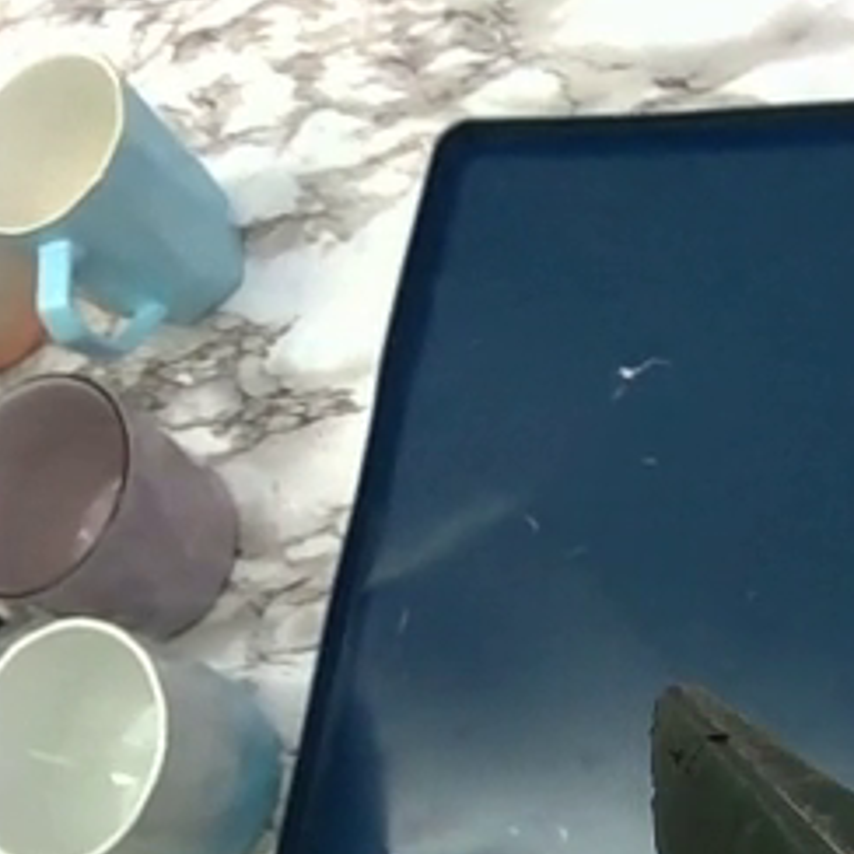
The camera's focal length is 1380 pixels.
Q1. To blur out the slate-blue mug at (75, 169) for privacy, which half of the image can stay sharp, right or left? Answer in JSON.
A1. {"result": "right"}

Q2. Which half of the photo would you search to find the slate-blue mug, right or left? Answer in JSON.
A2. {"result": "left"}

